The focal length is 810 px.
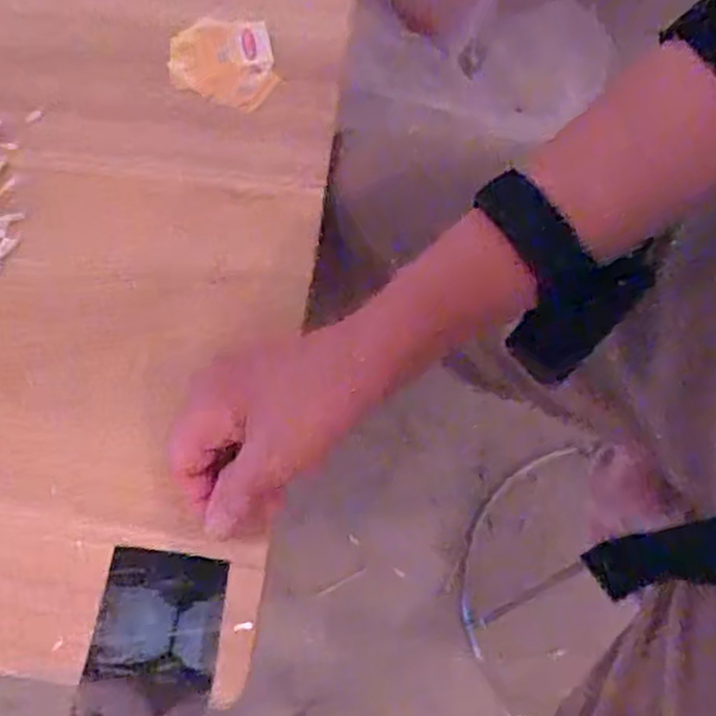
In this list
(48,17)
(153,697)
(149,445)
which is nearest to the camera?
(153,697)

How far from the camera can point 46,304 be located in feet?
1.514

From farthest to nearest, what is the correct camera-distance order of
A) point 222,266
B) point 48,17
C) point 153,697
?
point 48,17 > point 222,266 > point 153,697

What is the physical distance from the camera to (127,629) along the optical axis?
0.390 m

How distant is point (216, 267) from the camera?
47.8cm

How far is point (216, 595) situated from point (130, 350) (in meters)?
0.144

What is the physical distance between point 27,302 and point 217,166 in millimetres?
148

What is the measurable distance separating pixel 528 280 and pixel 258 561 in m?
0.191

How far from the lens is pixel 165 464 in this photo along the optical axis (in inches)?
16.70

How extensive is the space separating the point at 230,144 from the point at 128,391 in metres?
0.184

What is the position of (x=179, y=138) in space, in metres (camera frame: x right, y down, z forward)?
(-0.119, -0.145, 0.525)

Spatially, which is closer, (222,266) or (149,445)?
(149,445)

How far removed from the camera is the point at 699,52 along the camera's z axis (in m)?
0.355

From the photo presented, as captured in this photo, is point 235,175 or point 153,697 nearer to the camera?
point 153,697

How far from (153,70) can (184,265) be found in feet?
0.513

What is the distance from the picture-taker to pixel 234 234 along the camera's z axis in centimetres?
49.0

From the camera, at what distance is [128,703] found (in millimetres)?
372

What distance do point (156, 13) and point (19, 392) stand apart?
0.290m

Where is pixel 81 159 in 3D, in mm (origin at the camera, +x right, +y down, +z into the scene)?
(-181, -129, 509)

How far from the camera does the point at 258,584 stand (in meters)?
0.405

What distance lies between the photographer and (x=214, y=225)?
49.4 cm

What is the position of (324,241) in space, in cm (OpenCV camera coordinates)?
(-2.2, -7.0, 48.7)

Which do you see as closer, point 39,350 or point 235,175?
point 39,350
